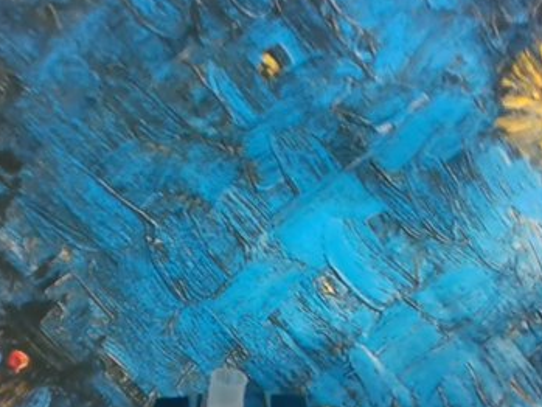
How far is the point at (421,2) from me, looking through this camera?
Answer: The camera sees the point at (421,2) at a depth of 25.7 cm.
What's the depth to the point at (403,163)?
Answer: From the viewpoint of this photo, the point at (403,163) is 26.8 cm away.
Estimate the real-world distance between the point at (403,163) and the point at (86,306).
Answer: The estimated distance from the point at (86,306) to the point at (403,163) is 13.4 cm.
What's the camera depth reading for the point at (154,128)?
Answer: The camera is separated from the point at (154,128) by 26.0 cm.
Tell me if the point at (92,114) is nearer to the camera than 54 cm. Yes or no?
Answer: yes
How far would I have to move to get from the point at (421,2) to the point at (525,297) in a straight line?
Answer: The 3D distance between the point at (421,2) and the point at (525,297) comes to 12.2 cm.
